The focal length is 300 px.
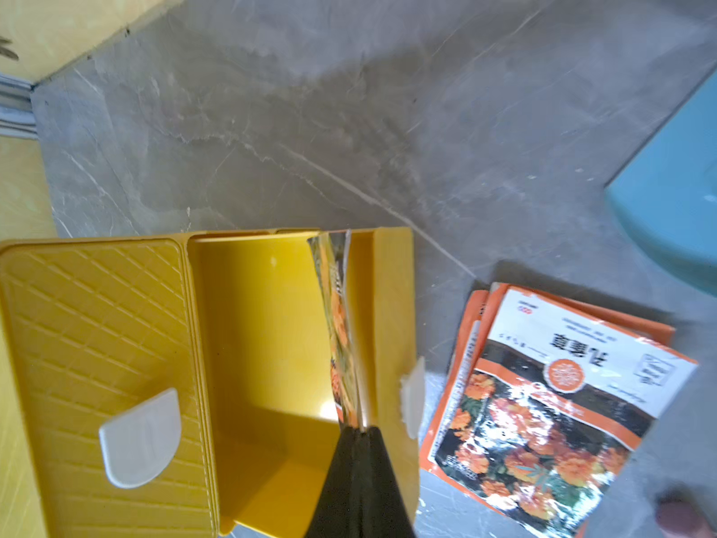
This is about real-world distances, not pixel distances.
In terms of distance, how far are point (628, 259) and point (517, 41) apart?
16.3cm

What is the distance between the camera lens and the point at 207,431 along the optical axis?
7.06 inches

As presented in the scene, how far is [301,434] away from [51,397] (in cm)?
17.6

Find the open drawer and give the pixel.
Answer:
[389,302]

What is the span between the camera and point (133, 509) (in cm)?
15.4

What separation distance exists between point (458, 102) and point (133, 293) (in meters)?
0.253

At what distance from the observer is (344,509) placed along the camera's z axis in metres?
0.063

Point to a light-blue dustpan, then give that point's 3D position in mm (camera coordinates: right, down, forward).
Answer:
[706, 186], at (213, -47, 191)

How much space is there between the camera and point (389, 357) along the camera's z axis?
6.32 inches

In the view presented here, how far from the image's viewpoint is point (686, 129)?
0.191 metres

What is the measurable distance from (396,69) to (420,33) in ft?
0.096

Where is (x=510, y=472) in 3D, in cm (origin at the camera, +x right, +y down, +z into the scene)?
(12.8, 16.0, 25.7)

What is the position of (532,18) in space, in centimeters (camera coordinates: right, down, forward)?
(12.2, -16.4, 21.6)

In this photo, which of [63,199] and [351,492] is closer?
[351,492]

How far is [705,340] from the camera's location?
0.667ft

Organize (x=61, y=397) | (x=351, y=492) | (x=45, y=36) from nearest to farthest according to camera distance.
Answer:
(x=351, y=492) → (x=61, y=397) → (x=45, y=36)

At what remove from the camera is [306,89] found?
294mm

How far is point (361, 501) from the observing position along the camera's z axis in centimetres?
6.6

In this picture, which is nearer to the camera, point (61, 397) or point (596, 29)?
point (61, 397)
